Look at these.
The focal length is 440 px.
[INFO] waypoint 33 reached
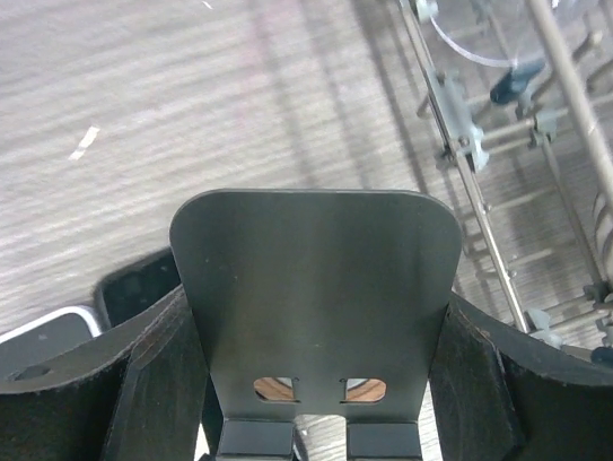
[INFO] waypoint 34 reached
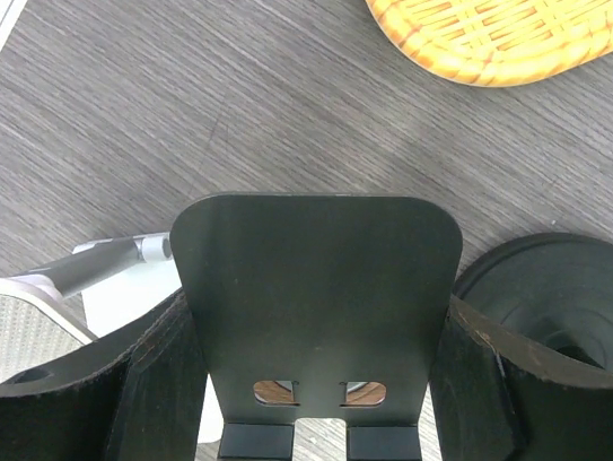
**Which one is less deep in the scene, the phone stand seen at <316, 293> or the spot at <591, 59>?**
The phone stand seen at <316, 293>.

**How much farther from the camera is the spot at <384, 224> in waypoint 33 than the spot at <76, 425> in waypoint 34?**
40 millimetres.

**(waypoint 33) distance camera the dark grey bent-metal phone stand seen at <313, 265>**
110 millimetres.

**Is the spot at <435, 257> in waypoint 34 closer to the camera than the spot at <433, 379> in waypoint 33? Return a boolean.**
True

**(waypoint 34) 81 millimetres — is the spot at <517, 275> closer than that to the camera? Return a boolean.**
False

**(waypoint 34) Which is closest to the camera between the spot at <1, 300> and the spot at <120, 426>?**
The spot at <120, 426>.

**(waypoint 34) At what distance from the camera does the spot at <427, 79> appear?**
205 millimetres.

